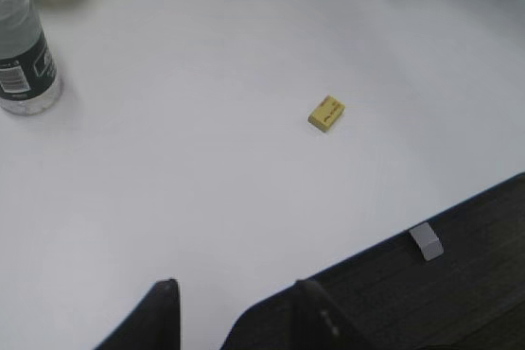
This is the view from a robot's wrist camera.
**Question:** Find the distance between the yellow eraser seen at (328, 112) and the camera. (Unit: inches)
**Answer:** 17.6 inches, roughly.

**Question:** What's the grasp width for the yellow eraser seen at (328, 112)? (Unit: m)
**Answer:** About 0.022 metres across.

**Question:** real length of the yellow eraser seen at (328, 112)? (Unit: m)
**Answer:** Around 0.032 metres long.

